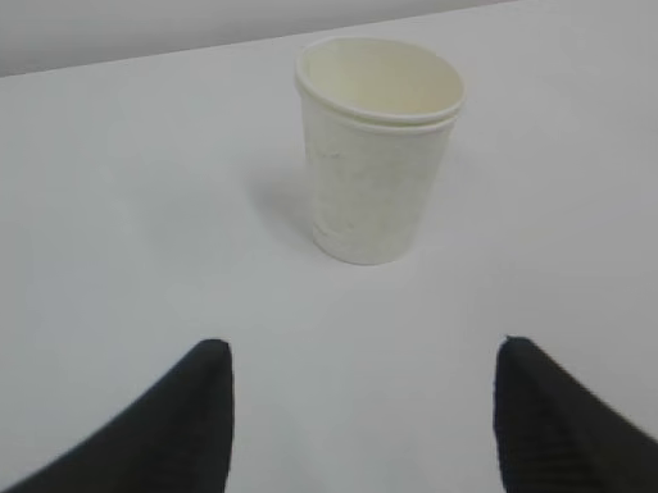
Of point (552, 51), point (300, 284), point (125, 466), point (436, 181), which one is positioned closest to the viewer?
point (125, 466)

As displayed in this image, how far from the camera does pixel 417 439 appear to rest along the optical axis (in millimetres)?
230

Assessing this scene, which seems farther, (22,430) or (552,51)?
(552,51)

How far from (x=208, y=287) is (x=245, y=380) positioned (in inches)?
2.13

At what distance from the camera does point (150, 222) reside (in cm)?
31.5

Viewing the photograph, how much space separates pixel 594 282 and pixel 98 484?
26.9cm

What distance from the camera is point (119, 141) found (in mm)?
367

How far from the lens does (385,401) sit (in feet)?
0.792

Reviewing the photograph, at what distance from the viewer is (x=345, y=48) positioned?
0.280 metres

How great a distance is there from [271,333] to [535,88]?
0.950 ft

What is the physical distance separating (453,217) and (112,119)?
212mm

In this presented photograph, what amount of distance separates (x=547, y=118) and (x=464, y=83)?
7.33 inches

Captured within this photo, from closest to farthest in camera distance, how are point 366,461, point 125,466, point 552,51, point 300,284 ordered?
1. point 125,466
2. point 366,461
3. point 300,284
4. point 552,51

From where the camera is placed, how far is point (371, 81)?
0.291 metres

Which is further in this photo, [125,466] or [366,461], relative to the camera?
[366,461]

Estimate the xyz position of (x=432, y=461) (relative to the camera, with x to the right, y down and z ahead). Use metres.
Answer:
(0.036, 0.075, 0.223)

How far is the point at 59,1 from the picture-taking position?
43.2 cm

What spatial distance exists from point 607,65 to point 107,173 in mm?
373

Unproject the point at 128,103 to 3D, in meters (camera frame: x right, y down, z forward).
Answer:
(-0.126, -0.091, 0.401)

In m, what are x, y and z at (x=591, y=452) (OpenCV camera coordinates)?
(0.033, 0.026, 0.079)

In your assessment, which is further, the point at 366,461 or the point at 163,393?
the point at 366,461

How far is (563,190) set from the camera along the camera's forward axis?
13.85 inches

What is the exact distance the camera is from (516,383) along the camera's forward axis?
105mm
